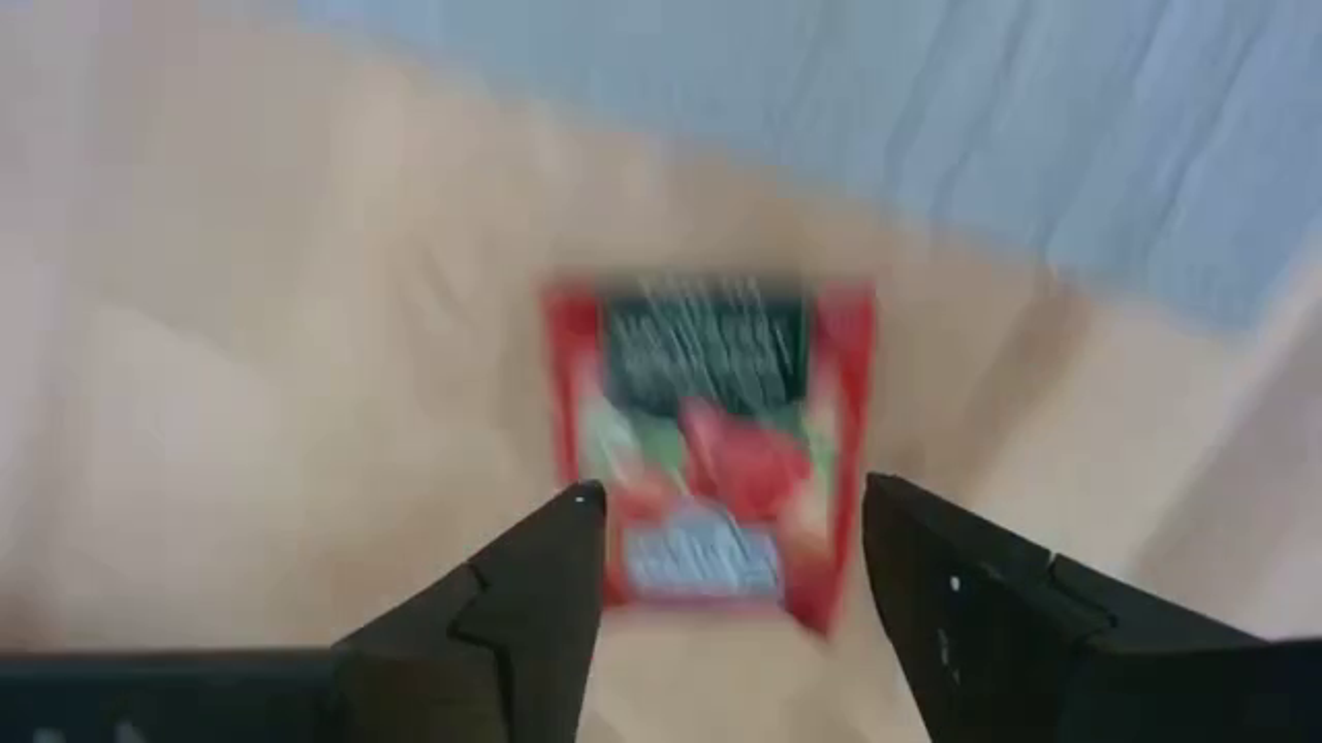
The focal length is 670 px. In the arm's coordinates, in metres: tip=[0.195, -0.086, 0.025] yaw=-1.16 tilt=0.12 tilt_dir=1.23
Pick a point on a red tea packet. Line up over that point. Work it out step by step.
Red tea packet: pixel (713, 415)
Going straight down, the gripper lands at: (728, 441)
Offset right in the picture ≈ -0.003 m
Offset up in the picture ≈ 0.005 m
Picture right, in the arm's axes = (cos(yaw), sin(yaw)) = (cos(-1.16), sin(-1.16)) = (0.399, -0.917)
Picture up, in the arm's axes = (-sin(yaw), cos(yaw)) = (0.917, 0.399)
Move = offset right × picture right + offset up × picture up = -0.003 × (0.399, -0.917) + 0.005 × (0.917, 0.399) = (0.003, 0.005) m
Target = tip + move = (0.195, -0.086) + (0.003, 0.005) = (0.198, -0.081) m
Distance to move = √(0.003² + 0.005²) = 0.006 m
Lined up before the move (within 0.02 m)? 0.006 < 0.02, so yes
